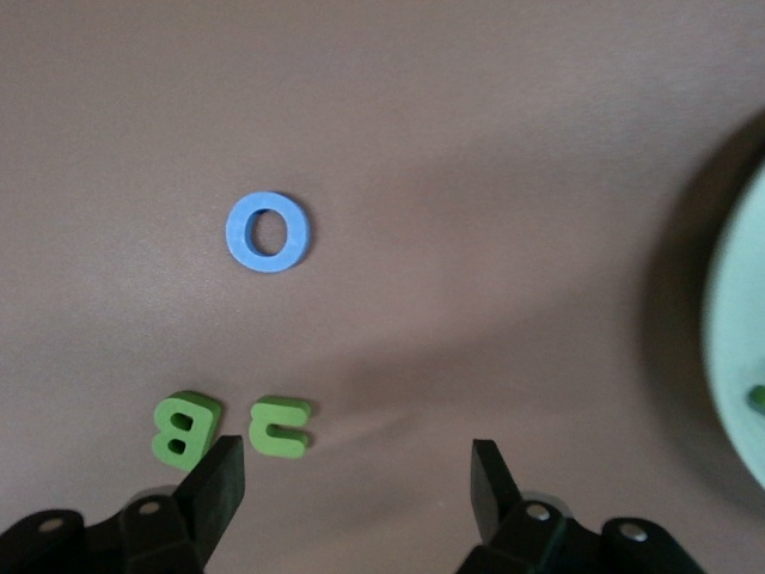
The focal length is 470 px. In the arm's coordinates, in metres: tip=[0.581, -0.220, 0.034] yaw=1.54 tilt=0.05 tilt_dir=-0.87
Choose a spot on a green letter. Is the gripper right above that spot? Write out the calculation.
Green letter: at (187, 415)
Going straight down, the gripper lands at: (366, 423)
Gap right in the image ≈ -0.080 m
Gap up in the image ≈ 0.004 m
Image right, in the arm's axes = (cos(yaw), sin(yaw)) = (cos(1.54), sin(1.54)) = (0.031, 1.000)
Image up, in the arm's axes = (-sin(yaw), cos(yaw)) = (-1.000, 0.031)
Move = gap right × image right + gap up × image up = -0.080 × (0.031, 1.000) + 0.004 × (-1.000, 0.031) = (-0.006, -0.080) m
Target = tip + move = (0.581, -0.220) + (-0.006, -0.080) = (0.575, -0.300) m
Distance to move = √((-0.006)² + (-0.080)²) = 0.080 m
Lined up (within 0.02 m)? 0.080 ≥ 0.02, so no
